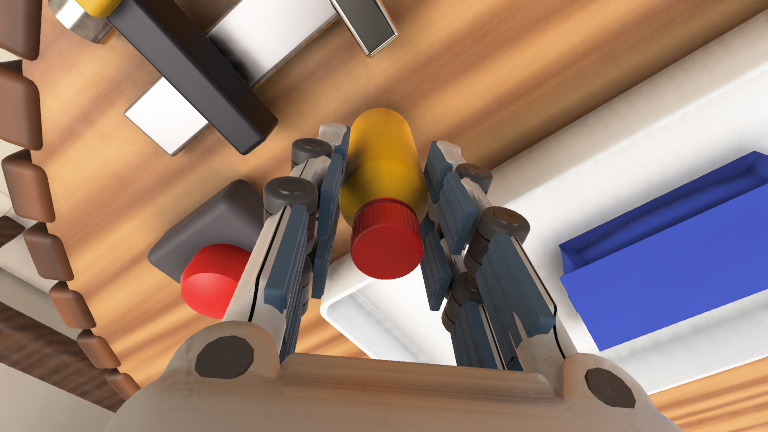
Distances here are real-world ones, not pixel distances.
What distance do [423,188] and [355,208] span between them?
1.18 inches

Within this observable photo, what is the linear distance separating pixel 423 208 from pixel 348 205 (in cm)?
3.2

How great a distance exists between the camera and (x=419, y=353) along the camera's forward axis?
1.200 feet

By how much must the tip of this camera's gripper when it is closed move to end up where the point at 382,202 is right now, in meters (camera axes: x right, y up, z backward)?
(-0.001, -0.003, 0.025)

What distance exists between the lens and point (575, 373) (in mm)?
58

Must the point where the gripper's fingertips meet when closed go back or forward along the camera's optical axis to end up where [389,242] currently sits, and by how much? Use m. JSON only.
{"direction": "back", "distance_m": 0.035}

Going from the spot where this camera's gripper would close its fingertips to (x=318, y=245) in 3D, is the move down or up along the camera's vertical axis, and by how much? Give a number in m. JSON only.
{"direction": "down", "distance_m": 0.018}

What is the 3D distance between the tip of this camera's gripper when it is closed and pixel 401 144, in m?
0.03

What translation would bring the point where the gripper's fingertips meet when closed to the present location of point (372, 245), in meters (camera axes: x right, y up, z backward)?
(-0.004, -0.018, 0.034)

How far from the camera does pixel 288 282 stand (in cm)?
6.7

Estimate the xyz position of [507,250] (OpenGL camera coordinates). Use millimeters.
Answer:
(33, -9, -88)

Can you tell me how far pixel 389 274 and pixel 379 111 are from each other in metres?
0.11

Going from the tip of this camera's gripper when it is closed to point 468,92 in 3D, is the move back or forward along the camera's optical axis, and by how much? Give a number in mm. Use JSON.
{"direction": "forward", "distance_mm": 74}

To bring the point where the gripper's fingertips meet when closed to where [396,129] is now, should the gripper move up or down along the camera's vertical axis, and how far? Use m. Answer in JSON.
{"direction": "up", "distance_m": 0.038}

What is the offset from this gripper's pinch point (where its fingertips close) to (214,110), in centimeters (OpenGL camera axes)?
(-9.0, 4.9, -2.9)

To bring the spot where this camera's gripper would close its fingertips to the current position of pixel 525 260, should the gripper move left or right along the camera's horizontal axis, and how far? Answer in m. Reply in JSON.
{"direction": "right", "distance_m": 0.036}

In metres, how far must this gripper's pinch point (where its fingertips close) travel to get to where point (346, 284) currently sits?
0.13

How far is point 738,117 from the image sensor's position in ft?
0.77

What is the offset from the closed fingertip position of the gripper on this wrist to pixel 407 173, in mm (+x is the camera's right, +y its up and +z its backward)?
(10, 10, 13)

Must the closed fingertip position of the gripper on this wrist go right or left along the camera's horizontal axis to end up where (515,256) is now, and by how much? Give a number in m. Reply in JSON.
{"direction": "right", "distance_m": 0.034}
